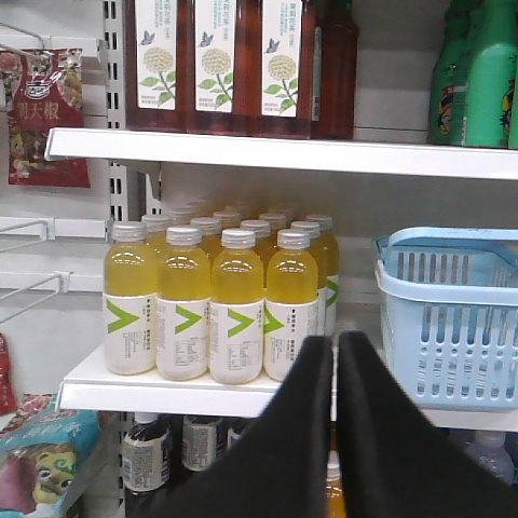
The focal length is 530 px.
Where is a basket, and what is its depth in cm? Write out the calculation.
Position in the image: (464, 351)
Endpoints: (464, 409), (469, 229)
Apparent span = √((469 - 464)² + (409 - 229)²) = 180 px
Real span ≈ 20.4 cm
Distance from the camera = focal length · real span / apparent span = 530 · 20.4 / 180 = 60.1 cm
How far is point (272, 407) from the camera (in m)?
0.09
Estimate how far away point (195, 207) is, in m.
0.81
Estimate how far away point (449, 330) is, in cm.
57.5
